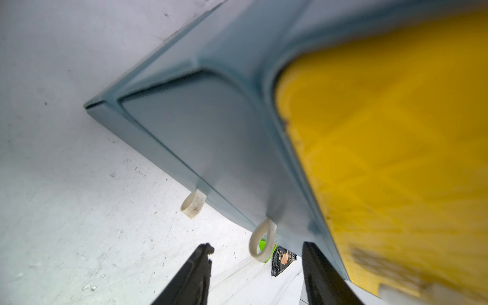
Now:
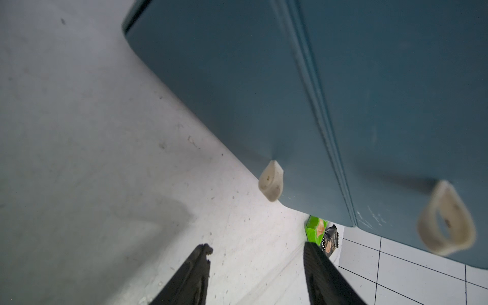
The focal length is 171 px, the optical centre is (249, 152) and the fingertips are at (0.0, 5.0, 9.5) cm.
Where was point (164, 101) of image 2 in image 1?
[116, 144]
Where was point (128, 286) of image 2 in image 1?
[76, 274]
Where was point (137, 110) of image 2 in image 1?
[93, 152]
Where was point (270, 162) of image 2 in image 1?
[194, 190]
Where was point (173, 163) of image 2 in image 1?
[121, 187]
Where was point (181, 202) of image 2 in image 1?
[125, 215]
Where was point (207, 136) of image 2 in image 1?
[152, 166]
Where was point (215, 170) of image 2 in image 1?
[159, 191]
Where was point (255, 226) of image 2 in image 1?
[199, 236]
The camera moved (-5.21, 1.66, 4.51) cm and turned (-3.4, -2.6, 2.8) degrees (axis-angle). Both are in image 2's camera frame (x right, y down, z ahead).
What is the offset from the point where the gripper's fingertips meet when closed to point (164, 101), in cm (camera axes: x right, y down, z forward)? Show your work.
Match in image 1: (116, 144)
Lens distortion: small
Without the rotation = (116, 144) rotated by (3.4, 2.6, -2.8) degrees = (127, 140)
Shift in y = 140 - 101 = 39 px
Pixels from centre = 140 - 152 = -12 px
Depth = (focal length * move down - pixels from centre * move ahead) / shift = (171 * 1.66 - (-12) * 4.51) / 39 = (283.86 - (-54.12)) / 39 = 337.98 / 39 = 8.7 cm
Right of the camera ~ -4.3 cm
Down from the camera ~ -2.4 cm
From the fingertips = (right, down, depth) - fingertips = (-4.3, -2.4, 8.7) - (0.0, 5.0, 9.5) = (-4.3, -7.4, -0.8) cm
Between the fingers? no
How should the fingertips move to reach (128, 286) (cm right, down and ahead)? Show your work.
Match in image 1: (76, 274)
Lens distortion: small, but non-square pixels can throw off triangulation
Estimated depth ~ 8.4 cm
Right of the camera ~ -6.0 cm
Down from the camera ~ 6.1 cm
From the fingertips = (right, down, depth) - fingertips = (-6.0, 6.1, 8.4) - (0.0, 5.0, 9.5) = (-6.0, 1.1, -1.1) cm
Between the fingers? no
